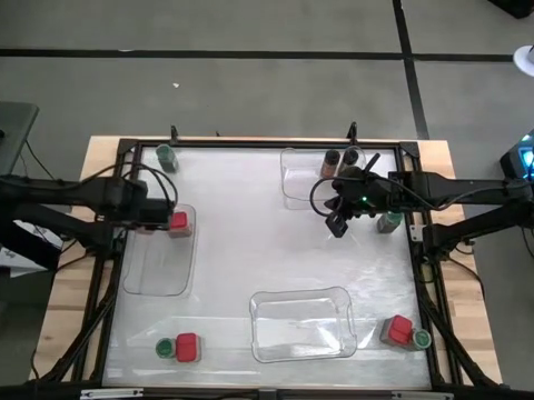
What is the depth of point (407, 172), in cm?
70.7
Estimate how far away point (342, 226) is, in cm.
78.7
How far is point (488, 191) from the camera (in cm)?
66.4
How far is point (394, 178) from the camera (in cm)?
70.8
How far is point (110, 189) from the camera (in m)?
0.682
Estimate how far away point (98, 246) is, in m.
0.899
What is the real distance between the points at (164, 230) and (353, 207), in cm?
44.9
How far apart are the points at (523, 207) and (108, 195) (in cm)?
78.9
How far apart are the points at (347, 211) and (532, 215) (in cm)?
34.8
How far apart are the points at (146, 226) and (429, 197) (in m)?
0.643
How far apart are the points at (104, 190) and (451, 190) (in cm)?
66.5
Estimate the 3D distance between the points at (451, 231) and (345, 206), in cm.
28.9
